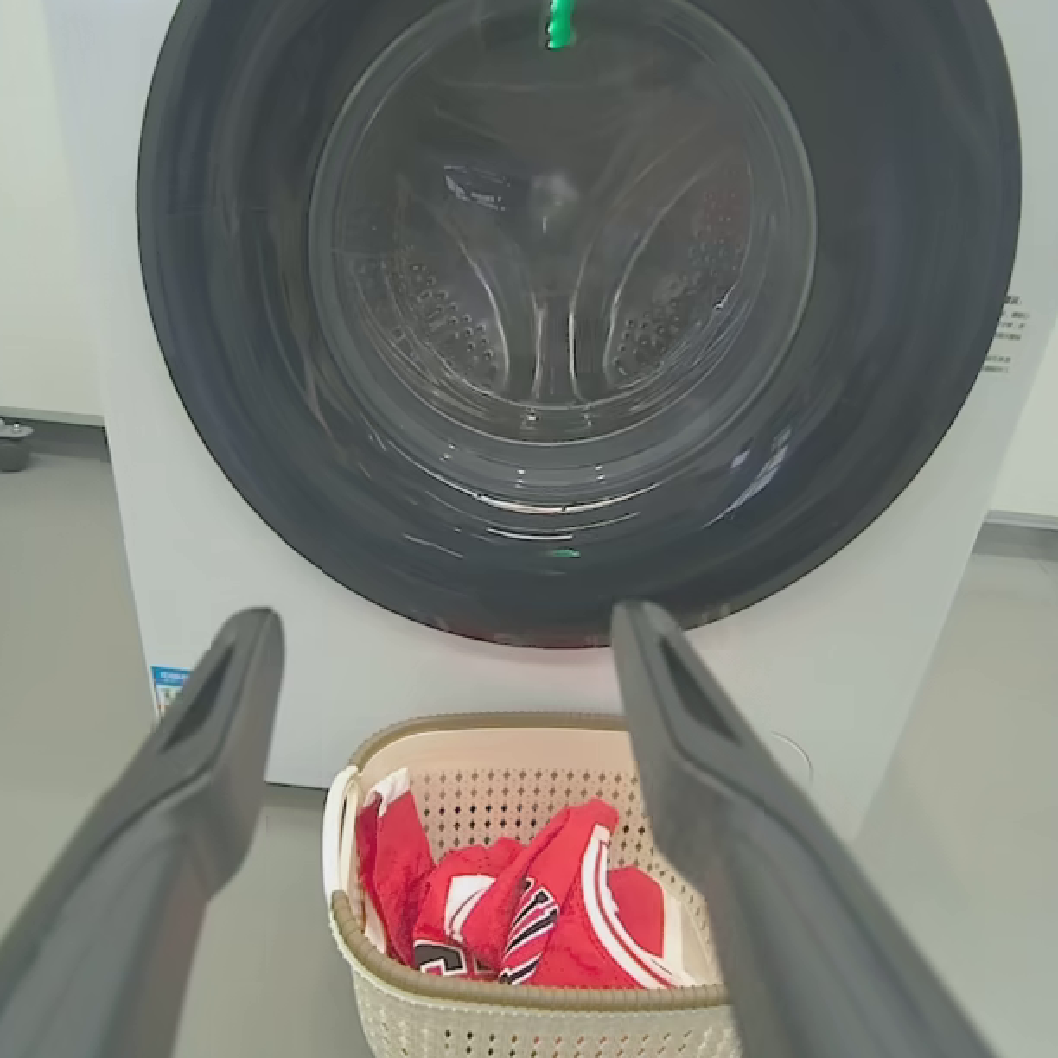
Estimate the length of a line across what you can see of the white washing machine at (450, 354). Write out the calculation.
True span ≈ 59.9 cm
Edges: (101, 354), (1036, 354)
Span in the image = 1036 − 101 = 935 px
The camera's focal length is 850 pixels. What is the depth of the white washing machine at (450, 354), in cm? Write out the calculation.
Distance from the camera = focal length × true span ÷ span in the image = 850 × 59.9 ÷ 935 = 54.5 cm
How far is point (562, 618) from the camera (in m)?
0.590
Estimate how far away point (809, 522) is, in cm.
51.7
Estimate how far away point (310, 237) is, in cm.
54.3
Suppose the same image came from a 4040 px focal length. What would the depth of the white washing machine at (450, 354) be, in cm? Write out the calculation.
Distance from the camera = focal length × true span ÷ span in the image = 4040 × 59.9 ÷ 935 = 258.8 cm
